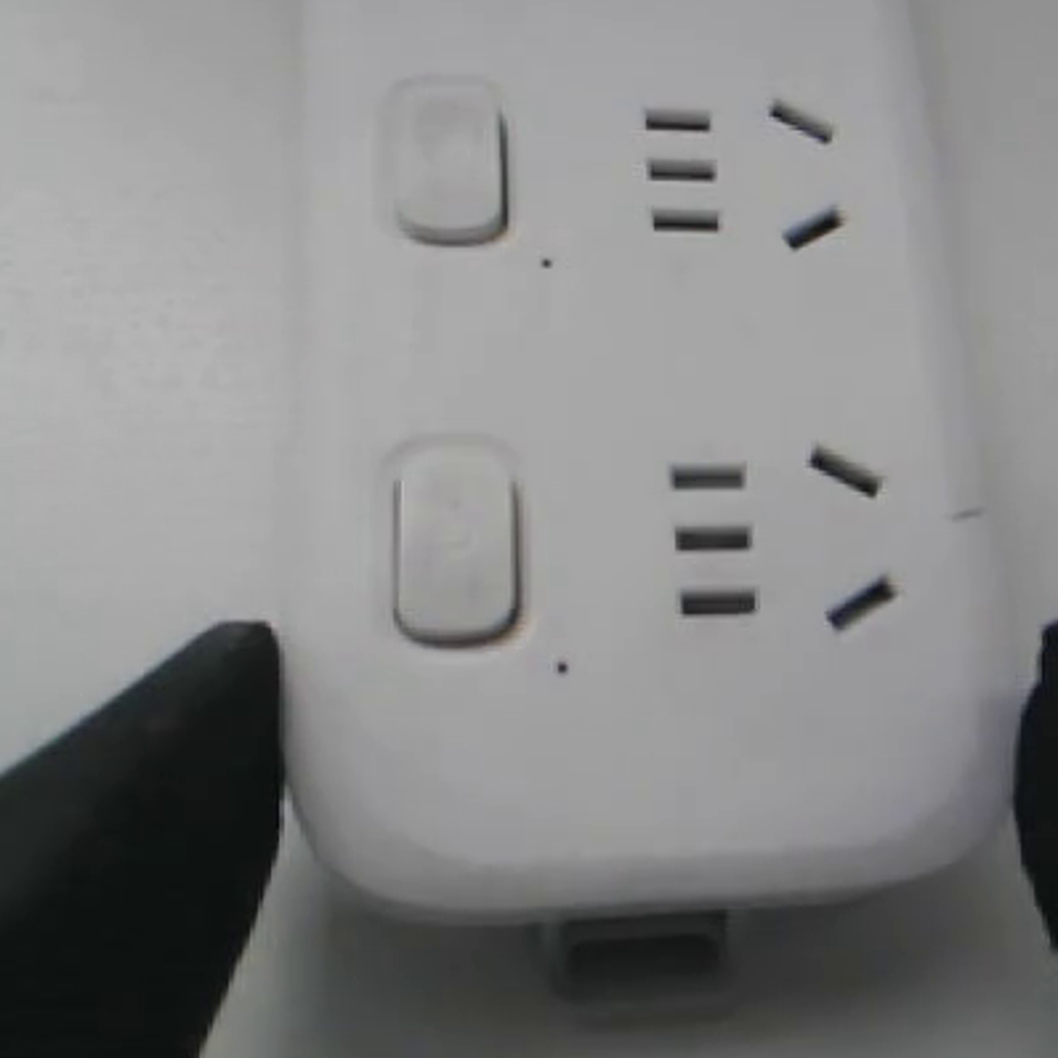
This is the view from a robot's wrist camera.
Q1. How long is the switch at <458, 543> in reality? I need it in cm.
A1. The longest side of the switch at <458, 543> is approximately 1.9 centimetres.

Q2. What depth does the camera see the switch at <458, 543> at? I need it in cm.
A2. Seen from the camera, the switch at <458, 543> lies at a depth of 12.4 centimetres.

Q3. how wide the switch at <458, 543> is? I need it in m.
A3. The width of the switch at <458, 543> is 0.012 metres.

